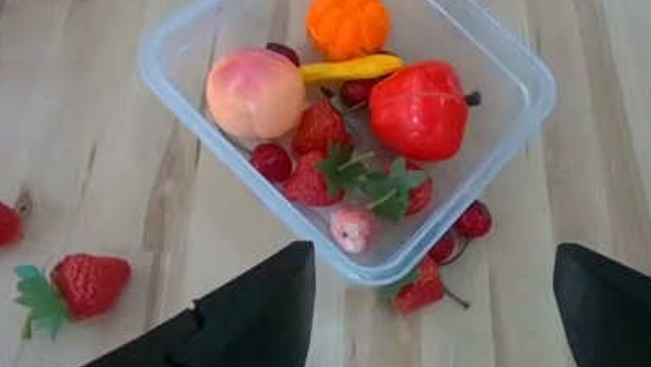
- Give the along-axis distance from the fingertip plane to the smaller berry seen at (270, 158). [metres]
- Around 0.184 m
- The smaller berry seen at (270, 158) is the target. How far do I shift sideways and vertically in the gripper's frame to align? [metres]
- 0.077 m left, 0.038 m down
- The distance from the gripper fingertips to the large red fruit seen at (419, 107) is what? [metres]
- Around 0.195 m
